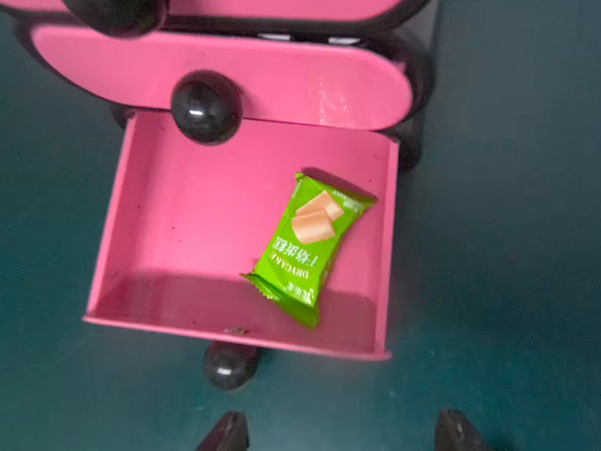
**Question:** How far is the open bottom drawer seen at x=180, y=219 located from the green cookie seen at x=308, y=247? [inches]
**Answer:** Close to 4 in.

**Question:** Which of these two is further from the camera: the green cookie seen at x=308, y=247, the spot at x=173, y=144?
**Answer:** It would be the spot at x=173, y=144.

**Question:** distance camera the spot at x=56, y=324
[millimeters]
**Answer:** I'd estimate 261 mm.

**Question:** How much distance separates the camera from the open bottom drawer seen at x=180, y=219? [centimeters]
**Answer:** Somewhere near 25 cm.

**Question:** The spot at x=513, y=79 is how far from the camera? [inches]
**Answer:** Maybe 10 in.

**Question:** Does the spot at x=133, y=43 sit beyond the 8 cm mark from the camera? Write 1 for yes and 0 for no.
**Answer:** 1

